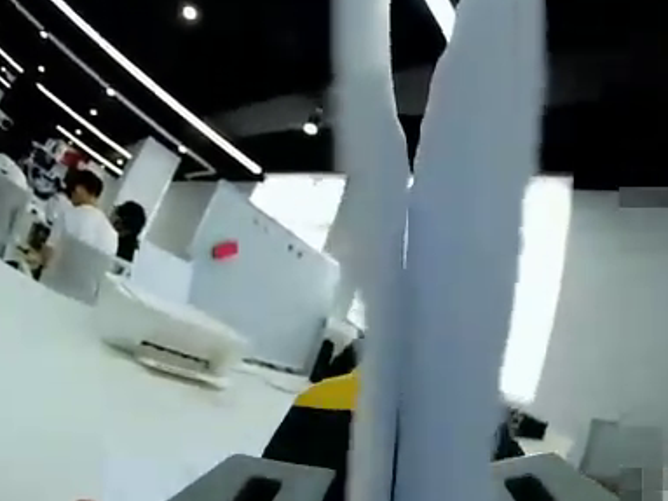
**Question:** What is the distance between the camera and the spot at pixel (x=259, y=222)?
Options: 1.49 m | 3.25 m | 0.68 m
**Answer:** 1.49 m

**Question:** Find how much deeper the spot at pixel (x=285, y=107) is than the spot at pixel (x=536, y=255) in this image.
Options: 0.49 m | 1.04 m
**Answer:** 1.04 m

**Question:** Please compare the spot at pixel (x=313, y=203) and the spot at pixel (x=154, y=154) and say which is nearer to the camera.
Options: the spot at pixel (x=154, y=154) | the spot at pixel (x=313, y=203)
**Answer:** the spot at pixel (x=313, y=203)

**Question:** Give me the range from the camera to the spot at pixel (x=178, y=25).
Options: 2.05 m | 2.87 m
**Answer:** 2.87 m

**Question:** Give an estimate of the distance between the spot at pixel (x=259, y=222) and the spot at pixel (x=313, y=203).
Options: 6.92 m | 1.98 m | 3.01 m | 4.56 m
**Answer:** 3.01 m

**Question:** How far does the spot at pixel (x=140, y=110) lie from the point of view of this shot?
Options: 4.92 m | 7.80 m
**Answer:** 4.92 m

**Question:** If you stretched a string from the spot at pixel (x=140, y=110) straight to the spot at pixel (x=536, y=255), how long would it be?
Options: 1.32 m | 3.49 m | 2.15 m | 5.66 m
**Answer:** 5.66 m

